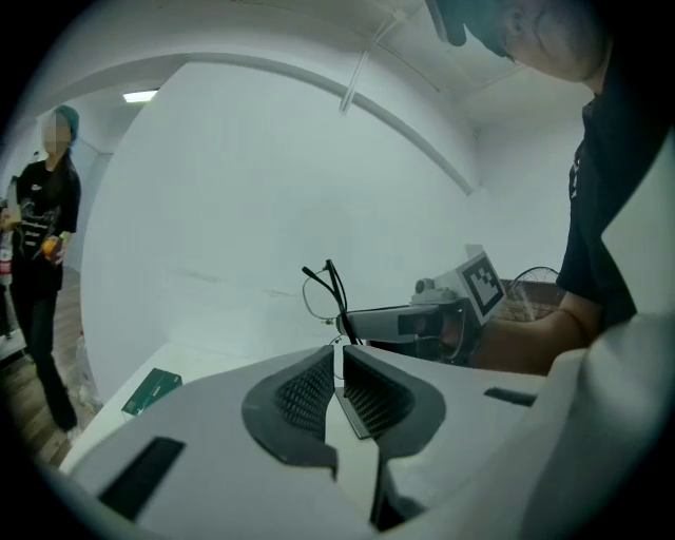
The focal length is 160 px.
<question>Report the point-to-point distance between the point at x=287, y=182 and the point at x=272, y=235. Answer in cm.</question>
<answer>22.4</answer>
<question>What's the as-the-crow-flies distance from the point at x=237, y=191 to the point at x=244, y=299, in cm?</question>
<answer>40.7</answer>
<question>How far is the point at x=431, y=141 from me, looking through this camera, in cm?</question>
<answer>84.3</answer>
